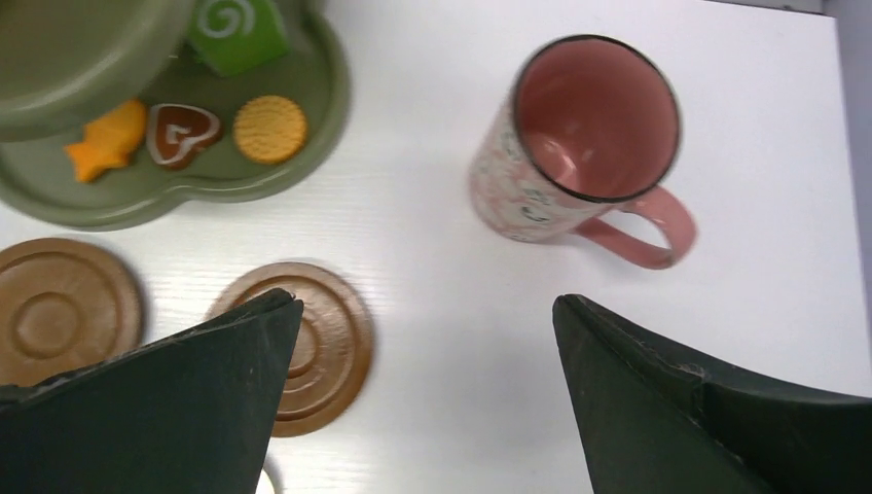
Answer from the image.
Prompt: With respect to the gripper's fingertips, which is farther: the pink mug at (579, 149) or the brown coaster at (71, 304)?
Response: the brown coaster

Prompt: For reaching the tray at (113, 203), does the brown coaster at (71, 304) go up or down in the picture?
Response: up

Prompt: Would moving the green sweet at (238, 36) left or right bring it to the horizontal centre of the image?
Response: right

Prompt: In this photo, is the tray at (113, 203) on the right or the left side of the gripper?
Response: left

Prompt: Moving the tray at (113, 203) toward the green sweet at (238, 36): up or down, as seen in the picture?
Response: up

